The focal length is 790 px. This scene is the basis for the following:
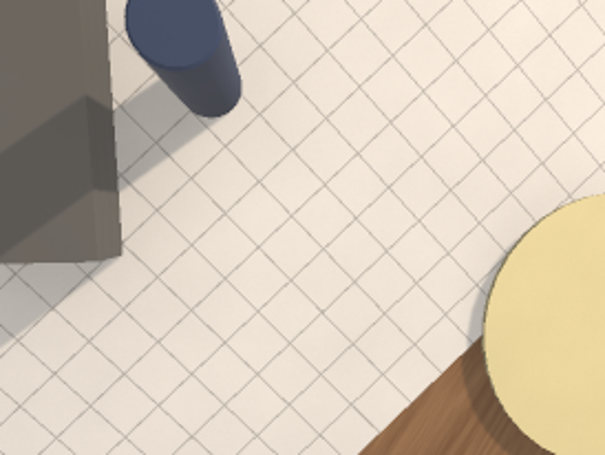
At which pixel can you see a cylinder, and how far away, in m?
[184,43], 0.175 m

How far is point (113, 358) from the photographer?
259 mm

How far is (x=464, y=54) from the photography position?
0.260 metres

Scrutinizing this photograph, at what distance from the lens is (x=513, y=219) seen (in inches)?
10.30

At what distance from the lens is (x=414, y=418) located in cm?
26.3

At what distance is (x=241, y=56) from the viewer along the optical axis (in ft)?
0.849

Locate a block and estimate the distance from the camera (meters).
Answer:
(20, 107), 0.223 meters
